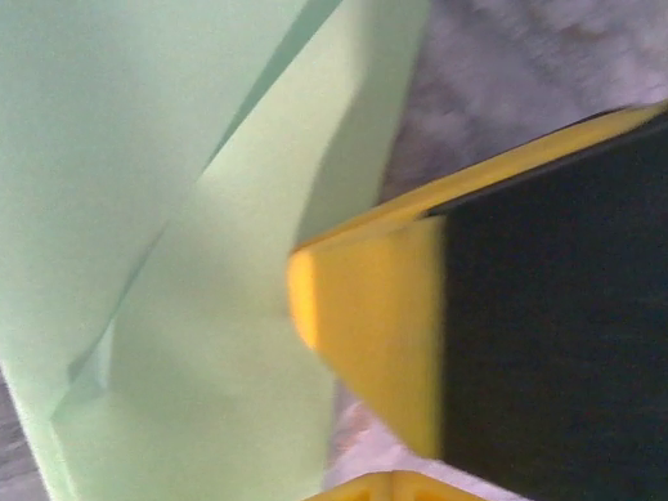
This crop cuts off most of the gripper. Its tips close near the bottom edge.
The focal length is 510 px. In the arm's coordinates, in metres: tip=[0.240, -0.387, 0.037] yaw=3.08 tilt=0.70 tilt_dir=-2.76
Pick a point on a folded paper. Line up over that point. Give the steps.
Folded paper: pixel (156, 322)
Spot straight below the gripper: (329, 459)
Error right in the image ≈ -0.033 m
Error up in the image ≈ 0.034 m
Image right, in the arm's axes = (cos(yaw), sin(yaw)) = (cos(3.08), sin(3.08)) = (-0.998, 0.062)
Image up, in the arm's axes = (-sin(yaw), cos(yaw)) = (-0.062, -0.998)
Move = error right × image right + error up × image up = -0.033 × (-0.998, 0.062) + 0.034 × (-0.062, -0.998) = (0.031, -0.036) m
Target = tip + move = (0.240, -0.387) + (0.031, -0.036) = (0.271, -0.423) m
Length of the move = √(0.031² + (-0.036)²) = 0.048 m
Lined up already (within 0.02 m)? 0.048 ≥ 0.02, so no
